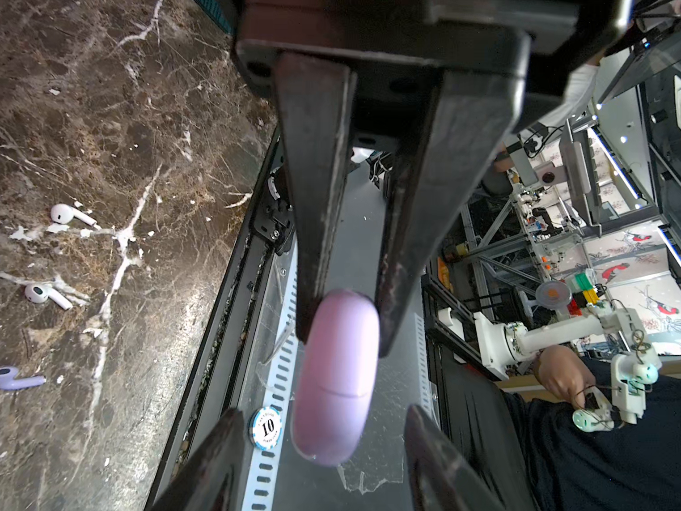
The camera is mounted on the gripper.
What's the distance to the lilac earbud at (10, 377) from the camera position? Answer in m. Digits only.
0.200
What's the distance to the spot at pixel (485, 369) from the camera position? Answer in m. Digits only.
0.978
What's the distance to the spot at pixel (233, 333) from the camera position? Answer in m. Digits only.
0.356
